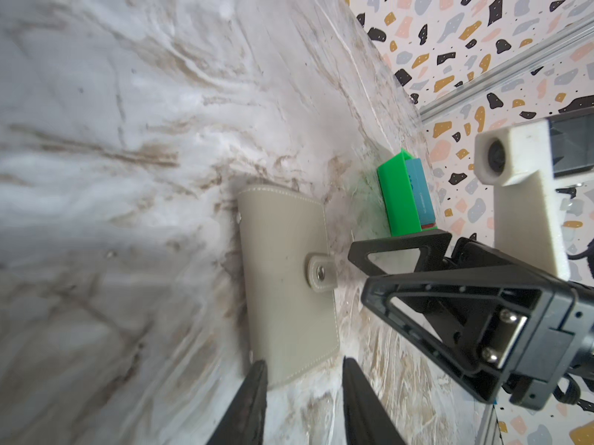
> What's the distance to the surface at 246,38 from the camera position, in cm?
21.0 centimeters
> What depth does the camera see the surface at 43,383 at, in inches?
3.3 inches
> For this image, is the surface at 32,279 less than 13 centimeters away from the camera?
yes
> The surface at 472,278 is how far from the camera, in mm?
121 millimeters
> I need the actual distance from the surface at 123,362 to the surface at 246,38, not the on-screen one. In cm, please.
22.2 centimeters
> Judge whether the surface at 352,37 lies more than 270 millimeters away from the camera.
yes
